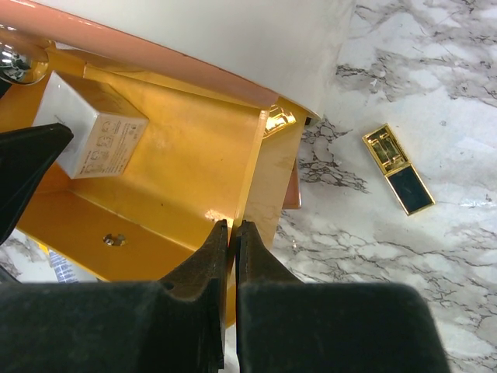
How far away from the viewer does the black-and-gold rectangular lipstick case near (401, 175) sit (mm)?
Somewhere near 243 mm.
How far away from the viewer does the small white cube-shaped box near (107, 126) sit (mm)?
Somewhere near 211 mm.
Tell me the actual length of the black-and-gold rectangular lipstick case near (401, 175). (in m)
It's 0.073 m long.
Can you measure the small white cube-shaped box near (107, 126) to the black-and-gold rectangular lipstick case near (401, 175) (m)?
That's roughly 0.225 m.
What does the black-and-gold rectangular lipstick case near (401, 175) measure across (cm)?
2.1 cm wide.
